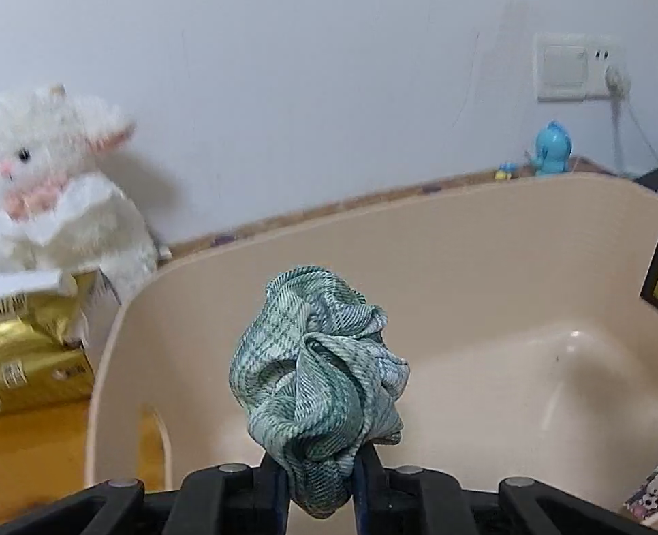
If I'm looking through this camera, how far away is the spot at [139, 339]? 22.5 centimeters, roughly.
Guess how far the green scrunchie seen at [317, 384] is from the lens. Around 12.0 centimeters.
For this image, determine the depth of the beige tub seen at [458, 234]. 29.1 centimeters or so.
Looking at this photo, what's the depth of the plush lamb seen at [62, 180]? Around 39.7 centimeters.
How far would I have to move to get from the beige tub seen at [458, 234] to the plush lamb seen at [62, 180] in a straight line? The distance is about 33.0 centimeters.
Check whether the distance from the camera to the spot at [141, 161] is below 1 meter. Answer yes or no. Yes
